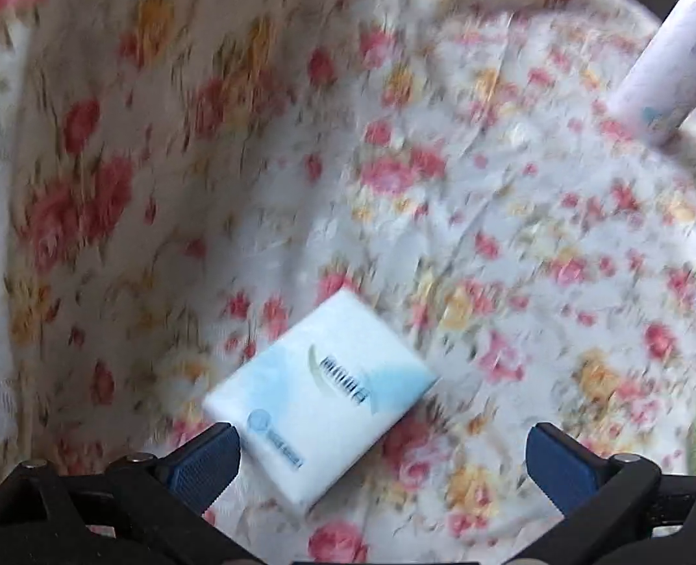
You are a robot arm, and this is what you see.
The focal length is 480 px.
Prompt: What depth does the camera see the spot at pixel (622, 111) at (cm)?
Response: 32.7

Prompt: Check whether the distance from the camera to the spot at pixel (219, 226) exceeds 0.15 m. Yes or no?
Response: yes

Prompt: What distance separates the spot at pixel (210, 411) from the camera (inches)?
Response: 6.0

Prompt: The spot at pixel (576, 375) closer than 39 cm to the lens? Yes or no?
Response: yes

